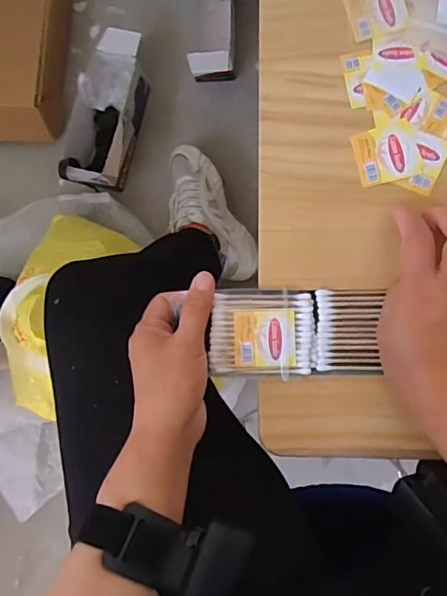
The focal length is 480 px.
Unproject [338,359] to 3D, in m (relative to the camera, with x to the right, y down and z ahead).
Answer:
(0.082, 0.044, 0.340)

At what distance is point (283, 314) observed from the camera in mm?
340

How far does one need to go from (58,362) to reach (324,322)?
0.807ft

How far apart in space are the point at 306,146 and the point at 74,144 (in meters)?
0.628

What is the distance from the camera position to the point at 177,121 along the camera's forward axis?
0.933m

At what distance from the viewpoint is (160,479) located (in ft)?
0.941

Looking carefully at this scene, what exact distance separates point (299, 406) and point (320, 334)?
5.6cm

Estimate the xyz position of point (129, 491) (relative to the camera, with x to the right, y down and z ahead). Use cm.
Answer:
(-5.6, 11.5, 28.3)

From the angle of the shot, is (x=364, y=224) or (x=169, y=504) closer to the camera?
(x=169, y=504)

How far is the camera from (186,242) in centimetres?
72.8

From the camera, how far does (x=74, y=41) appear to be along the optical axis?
38.40 inches

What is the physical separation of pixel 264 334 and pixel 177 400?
7.9 cm

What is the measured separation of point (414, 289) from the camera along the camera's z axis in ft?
1.010

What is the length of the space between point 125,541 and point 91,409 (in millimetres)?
192

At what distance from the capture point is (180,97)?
3.034 ft

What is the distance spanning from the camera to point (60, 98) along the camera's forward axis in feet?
3.057

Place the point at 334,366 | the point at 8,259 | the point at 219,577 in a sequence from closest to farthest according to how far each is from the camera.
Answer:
the point at 219,577 → the point at 334,366 → the point at 8,259

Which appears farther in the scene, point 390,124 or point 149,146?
point 149,146

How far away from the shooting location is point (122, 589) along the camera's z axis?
262 mm

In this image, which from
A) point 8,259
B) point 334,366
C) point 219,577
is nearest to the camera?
point 219,577

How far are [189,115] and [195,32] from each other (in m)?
0.152

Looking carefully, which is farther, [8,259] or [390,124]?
[8,259]

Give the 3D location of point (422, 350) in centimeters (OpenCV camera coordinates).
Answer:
(12.5, 3.3, 30.1)
